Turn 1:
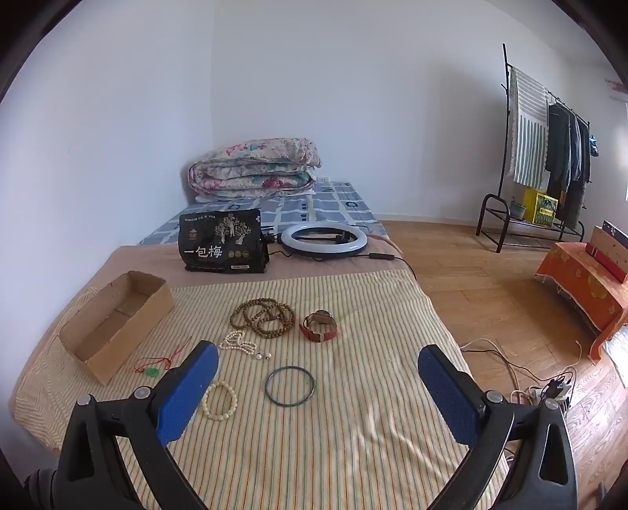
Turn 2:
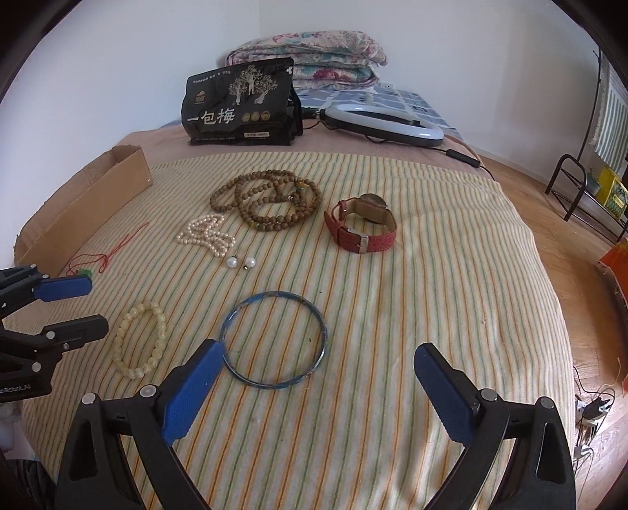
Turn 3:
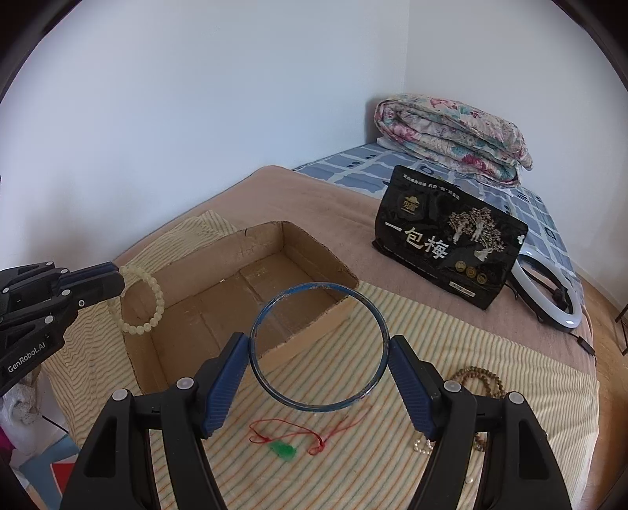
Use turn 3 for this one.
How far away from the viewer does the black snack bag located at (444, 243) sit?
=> Looks like 0.33 m.
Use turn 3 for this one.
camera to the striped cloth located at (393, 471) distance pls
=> 0.17 m, roughly.
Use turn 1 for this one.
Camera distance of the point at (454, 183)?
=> Estimated at 1.67 m.
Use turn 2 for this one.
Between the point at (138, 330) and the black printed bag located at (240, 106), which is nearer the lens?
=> The point at (138, 330), by the look of it.
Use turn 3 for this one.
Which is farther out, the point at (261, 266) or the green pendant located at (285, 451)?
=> That's the point at (261, 266).
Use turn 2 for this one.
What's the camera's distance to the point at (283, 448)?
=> 0.11 m, roughly.
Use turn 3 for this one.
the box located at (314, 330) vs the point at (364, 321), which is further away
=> Probably the point at (364, 321).
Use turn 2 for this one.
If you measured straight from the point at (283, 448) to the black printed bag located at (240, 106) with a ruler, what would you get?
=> Estimated: 0.45 m.
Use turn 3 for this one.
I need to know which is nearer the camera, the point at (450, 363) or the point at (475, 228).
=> It looks like the point at (450, 363) is nearer.
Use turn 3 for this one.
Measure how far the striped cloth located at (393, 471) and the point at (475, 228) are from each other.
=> About 0.33 m.
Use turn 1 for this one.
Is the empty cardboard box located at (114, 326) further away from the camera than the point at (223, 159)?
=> no
